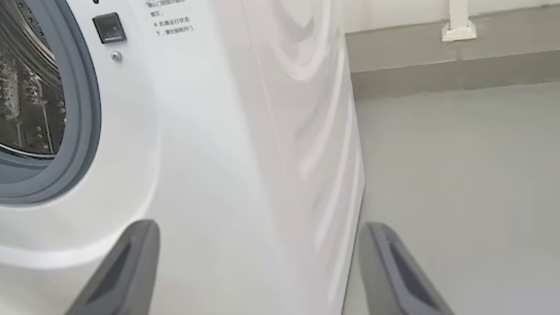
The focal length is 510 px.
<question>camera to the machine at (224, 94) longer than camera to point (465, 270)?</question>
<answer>No.</answer>
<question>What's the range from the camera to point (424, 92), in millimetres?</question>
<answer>1191 millimetres.</answer>
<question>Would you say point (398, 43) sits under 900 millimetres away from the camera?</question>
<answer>No.</answer>
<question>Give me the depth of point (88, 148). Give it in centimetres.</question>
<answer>46.3 centimetres.</answer>
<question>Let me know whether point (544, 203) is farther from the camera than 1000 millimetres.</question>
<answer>No.</answer>
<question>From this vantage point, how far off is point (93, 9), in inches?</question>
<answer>15.2 inches.</answer>
